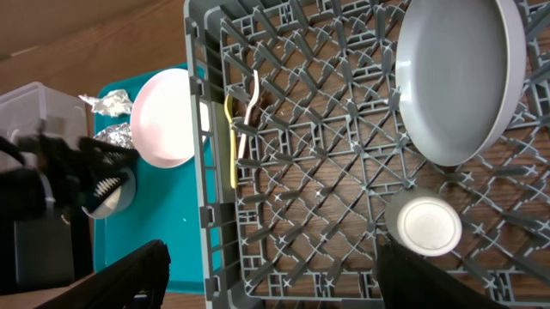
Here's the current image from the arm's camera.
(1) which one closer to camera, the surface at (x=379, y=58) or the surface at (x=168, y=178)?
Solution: The surface at (x=379, y=58).
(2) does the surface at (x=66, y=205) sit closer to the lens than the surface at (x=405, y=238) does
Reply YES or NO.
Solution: NO.
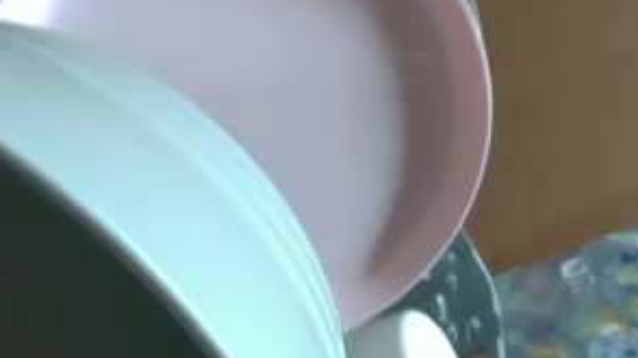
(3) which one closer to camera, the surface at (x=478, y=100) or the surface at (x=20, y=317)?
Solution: The surface at (x=20, y=317).
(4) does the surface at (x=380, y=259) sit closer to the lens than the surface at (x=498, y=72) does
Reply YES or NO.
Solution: YES.
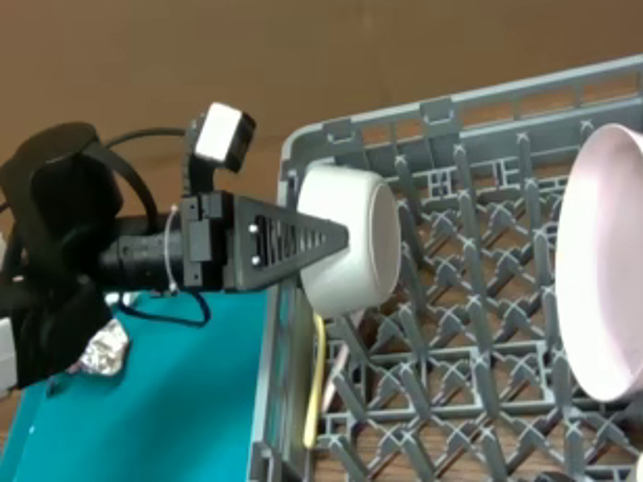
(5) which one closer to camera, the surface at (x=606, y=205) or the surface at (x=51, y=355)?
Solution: The surface at (x=51, y=355).
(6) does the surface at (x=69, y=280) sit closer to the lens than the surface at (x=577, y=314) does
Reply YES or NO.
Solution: YES.
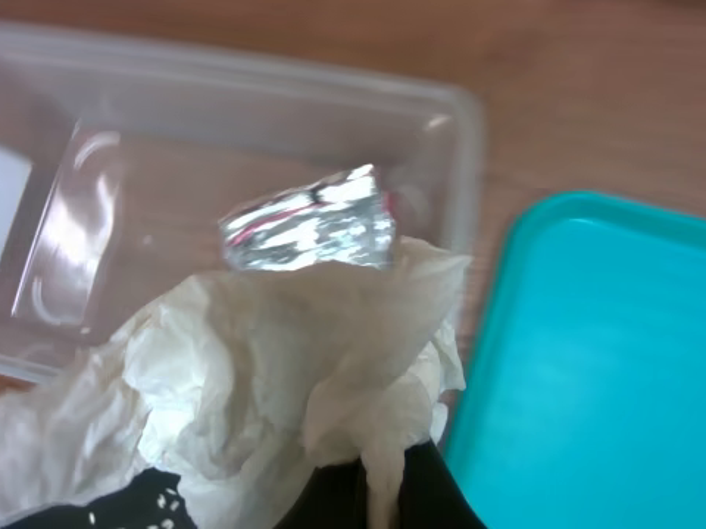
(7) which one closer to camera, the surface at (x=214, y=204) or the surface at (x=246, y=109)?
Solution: The surface at (x=246, y=109).
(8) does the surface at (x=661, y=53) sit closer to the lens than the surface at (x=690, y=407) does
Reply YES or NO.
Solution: NO.
